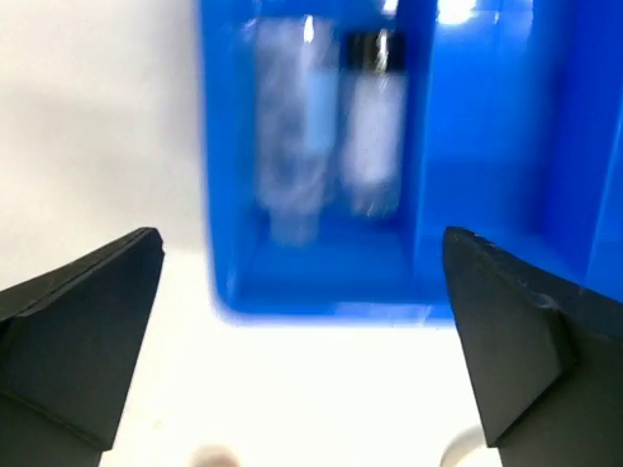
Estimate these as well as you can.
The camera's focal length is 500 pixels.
The side offset from the fingertips to the tray at <517, 151> works out to 4.6 inches right.
The forward offset of the tray at <517, 151> from the gripper's fingertips along the approach axis is 4.1 inches.
